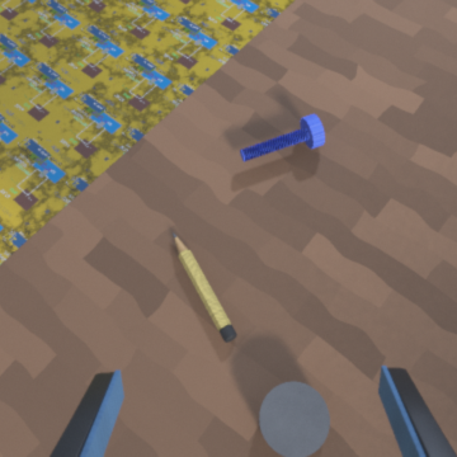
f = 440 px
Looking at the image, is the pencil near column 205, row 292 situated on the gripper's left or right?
left
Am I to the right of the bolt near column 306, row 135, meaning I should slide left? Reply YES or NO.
NO
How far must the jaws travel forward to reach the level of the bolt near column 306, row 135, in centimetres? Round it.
29 cm
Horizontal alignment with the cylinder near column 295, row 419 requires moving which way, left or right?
right
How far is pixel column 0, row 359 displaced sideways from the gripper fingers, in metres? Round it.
left: 0.19 m
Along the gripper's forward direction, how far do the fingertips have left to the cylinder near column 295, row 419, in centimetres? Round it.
12 cm
